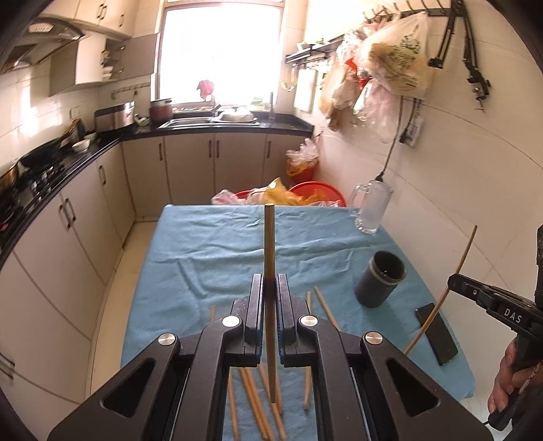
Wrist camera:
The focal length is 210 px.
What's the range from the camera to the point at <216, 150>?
138.4 cm

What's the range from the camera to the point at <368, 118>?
65.0 cm

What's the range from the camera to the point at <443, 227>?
48.7 cm

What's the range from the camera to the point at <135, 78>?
124.6 cm

